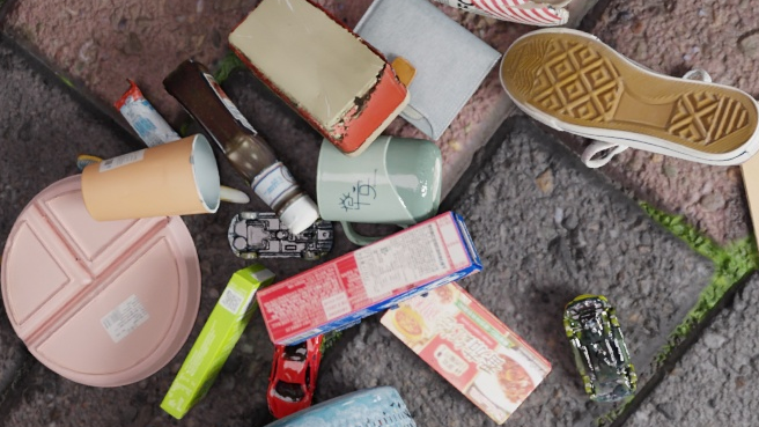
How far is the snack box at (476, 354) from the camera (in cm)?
101.8
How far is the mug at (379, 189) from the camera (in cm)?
100.4
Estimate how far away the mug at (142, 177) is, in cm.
104.5
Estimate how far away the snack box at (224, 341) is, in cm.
105.4
